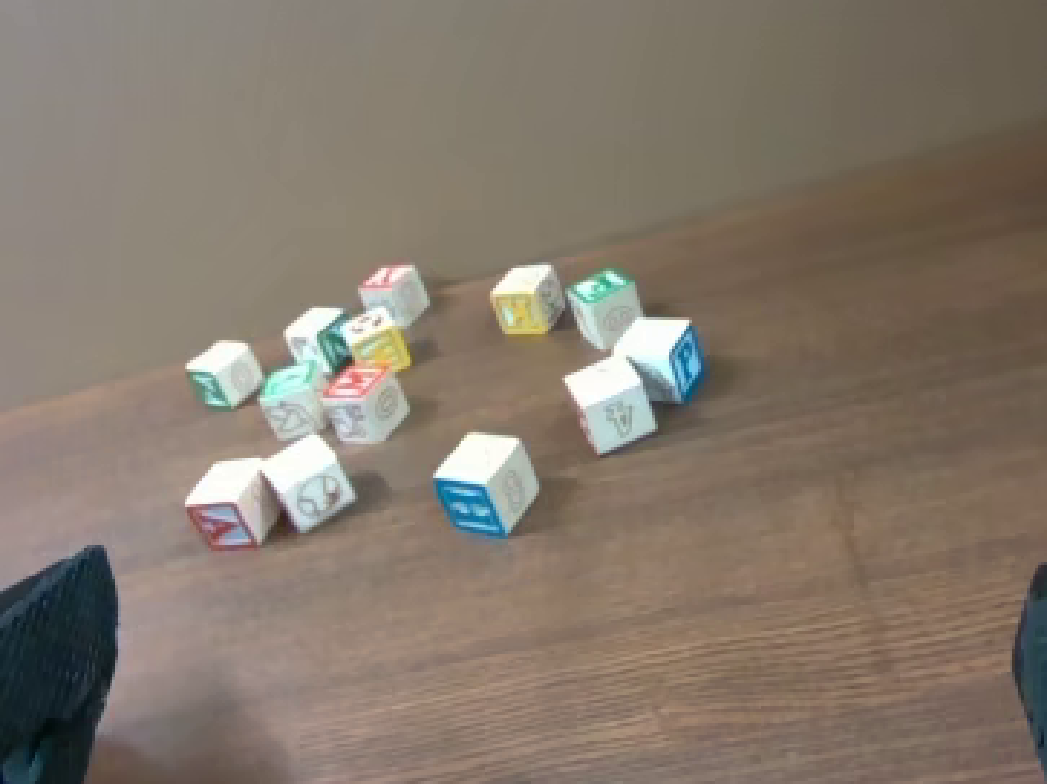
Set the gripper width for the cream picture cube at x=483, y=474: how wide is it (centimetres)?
approx. 3.7 cm
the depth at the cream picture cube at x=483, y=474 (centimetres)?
approx. 38.9 cm
